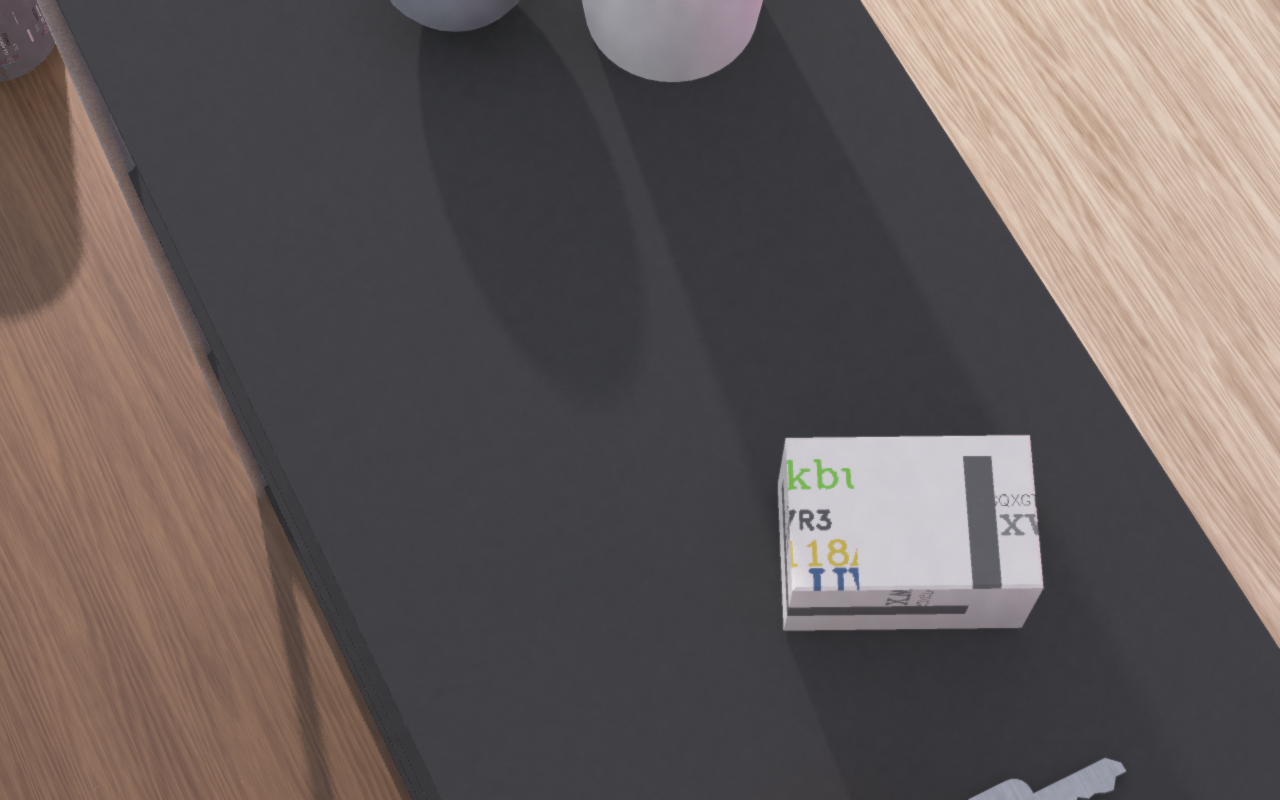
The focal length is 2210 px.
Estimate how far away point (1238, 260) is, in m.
1.894
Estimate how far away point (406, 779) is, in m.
1.038
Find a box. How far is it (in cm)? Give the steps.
Position in the image: (908, 532)
Edges: (780, 534), (1037, 531)
Size in the image = √((1037 - 780)² + (534 - 531)²) = 257 px
Physical size ≈ 6.3 cm
Depth = focal length · physical size / size in the image = 2210 · 6.3 / 257 = 54.2 cm
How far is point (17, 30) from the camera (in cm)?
116.4
